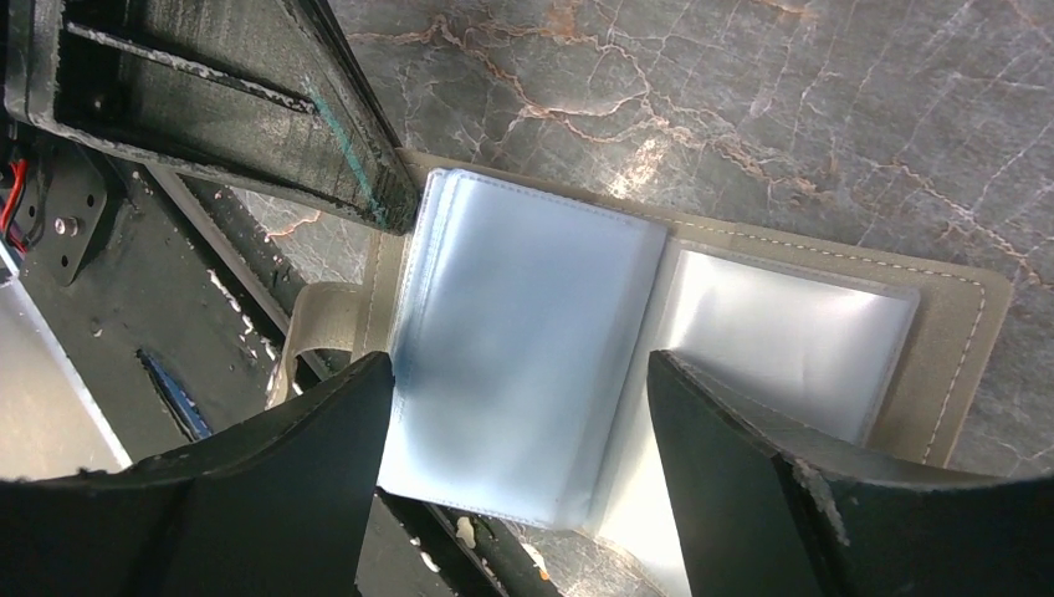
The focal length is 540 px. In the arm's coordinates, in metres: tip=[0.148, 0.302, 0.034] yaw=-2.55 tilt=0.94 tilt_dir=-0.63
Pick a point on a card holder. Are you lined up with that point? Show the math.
Card holder: at (547, 311)
Going straight down, the gripper lands at: (520, 362)
Offset right in the image ≈ 0.009 m
Offset up in the image ≈ 0.013 m
Image right, in the arm's axes = (cos(yaw), sin(yaw)) = (cos(-2.55), sin(-2.55)) = (-0.830, -0.558)
Image up, in the arm's axes = (-sin(yaw), cos(yaw)) = (0.558, -0.830)
Move = offset right × image right + offset up × image up = 0.009 × (-0.830, -0.558) + 0.013 × (0.558, -0.830) = (0.000, -0.016) m
New position = tip + move = (0.148, 0.302) + (0.000, -0.016) = (0.148, 0.286) m
Distance to move = √(0.000² + (-0.016)²) = 0.016 m
Lined up (within 0.02 m)? 0.016 < 0.02, so yes
